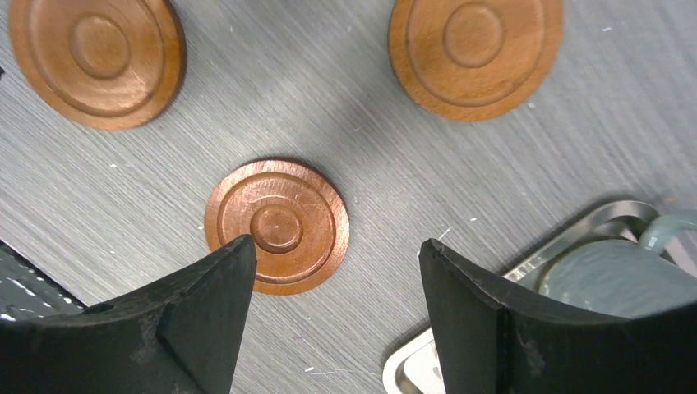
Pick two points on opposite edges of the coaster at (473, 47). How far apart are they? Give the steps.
Real size ≈ 10.5 cm
Opposite edges: (391, 60), (553, 60)
Size in pixels = 553 - 391 = 162 px
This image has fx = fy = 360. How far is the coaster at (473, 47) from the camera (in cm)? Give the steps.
Distance from the camera = focal length · real size / size in pixels = 360 · 10.5 / 162 = 23.3 cm
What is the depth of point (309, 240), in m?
0.271
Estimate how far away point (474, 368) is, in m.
0.089
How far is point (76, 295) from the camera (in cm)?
29.8
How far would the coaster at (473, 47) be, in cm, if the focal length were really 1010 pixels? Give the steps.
Distance from the camera = focal length · real size / size in pixels = 1010 · 10.5 / 162 = 65.5 cm
